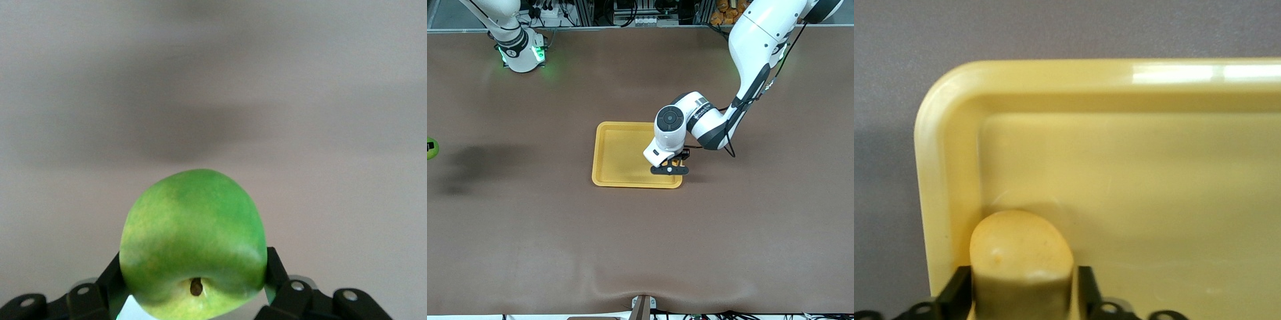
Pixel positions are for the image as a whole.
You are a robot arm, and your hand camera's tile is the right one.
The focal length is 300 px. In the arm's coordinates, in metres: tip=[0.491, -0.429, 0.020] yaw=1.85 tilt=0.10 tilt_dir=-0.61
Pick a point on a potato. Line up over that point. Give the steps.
Potato: at (1023, 251)
Spot straight below the gripper: (1024, 294)
Gap right in the image: about 0.001 m
Gap up in the image: about 0.028 m
Image right, in the arm's axes = (cos(yaw), sin(yaw)) = (cos(1.85), sin(1.85)) = (-0.276, 0.961)
Image up, in the arm's axes = (-sin(yaw), cos(yaw)) = (-0.961, -0.276)
Move = gap right * image right + gap up * image up = 0.001 * (-0.276, 0.961) + 0.028 * (-0.961, -0.276) = (-0.027, -0.007) m
New position = tip + move = (0.491, -0.429) + (-0.027, -0.007) = (0.464, -0.436) m
Distance to move = sqrt((-0.027)^2 + (-0.007)^2) = 0.028 m
Lined up to begin with (within 0.02 m)? 0.028 >= 0.02, so no
